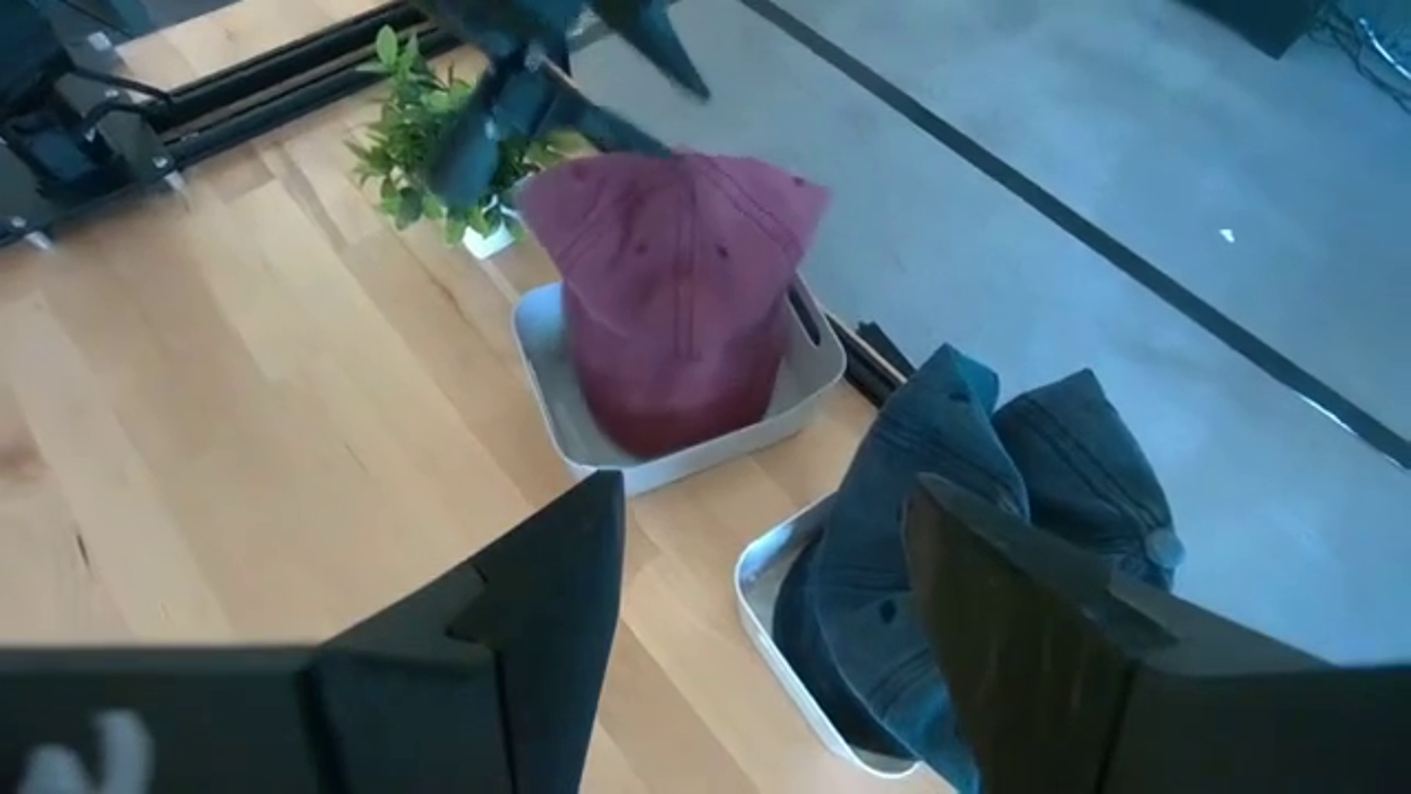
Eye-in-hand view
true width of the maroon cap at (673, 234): 16 centimeters
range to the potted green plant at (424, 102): 45 centimeters
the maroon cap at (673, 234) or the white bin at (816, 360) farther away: the white bin
